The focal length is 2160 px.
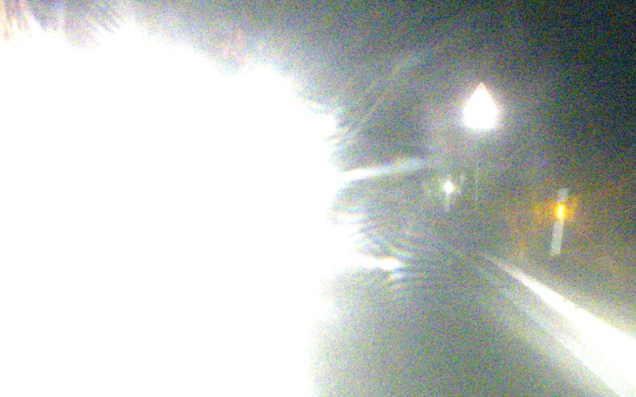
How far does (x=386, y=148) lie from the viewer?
53227mm

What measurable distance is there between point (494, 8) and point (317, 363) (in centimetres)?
3679

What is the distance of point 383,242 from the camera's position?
53.3 m

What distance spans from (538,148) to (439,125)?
2.52 metres

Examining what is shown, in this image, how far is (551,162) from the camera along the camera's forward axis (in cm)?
5300

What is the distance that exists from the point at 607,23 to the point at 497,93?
318 centimetres

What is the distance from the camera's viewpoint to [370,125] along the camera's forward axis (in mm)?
53204

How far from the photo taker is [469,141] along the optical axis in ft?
174

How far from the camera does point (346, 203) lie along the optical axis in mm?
53371

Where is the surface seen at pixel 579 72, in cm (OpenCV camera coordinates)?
(642, -309, 5290)

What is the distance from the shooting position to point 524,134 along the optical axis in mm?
53010

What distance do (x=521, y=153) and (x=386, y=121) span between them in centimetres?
342

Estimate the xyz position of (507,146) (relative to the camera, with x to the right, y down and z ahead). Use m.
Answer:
(4.67, -1.28, 53.08)

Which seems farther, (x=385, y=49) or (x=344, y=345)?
(x=385, y=49)

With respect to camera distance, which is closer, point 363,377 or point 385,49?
point 363,377

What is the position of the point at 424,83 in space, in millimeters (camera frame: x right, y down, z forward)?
(2625, -2818, 53278)

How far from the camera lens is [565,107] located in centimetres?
5294

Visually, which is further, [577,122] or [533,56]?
[577,122]

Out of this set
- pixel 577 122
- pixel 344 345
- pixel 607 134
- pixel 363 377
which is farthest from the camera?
pixel 577 122

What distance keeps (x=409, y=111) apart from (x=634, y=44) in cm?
575

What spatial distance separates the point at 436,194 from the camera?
5300cm

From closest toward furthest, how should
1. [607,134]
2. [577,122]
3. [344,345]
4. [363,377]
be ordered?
[363,377]
[344,345]
[607,134]
[577,122]

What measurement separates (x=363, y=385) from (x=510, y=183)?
3865 cm
